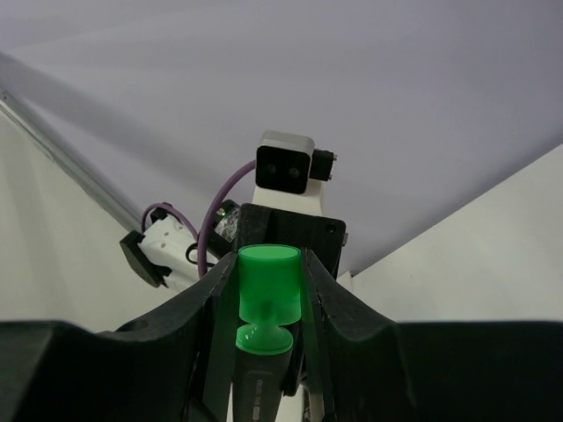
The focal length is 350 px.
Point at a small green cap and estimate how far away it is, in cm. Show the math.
Position in the image: (270, 274)
Endpoints: (270, 244), (270, 324)
Apparent size = 324 − 244 = 80 px
Real size ≈ 3.2 cm
Depth = focal length × real size ÷ apparent size = 350 × 3.2 ÷ 80 = 14.0 cm
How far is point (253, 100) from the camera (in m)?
0.643
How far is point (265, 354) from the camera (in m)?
0.142
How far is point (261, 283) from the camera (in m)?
0.132
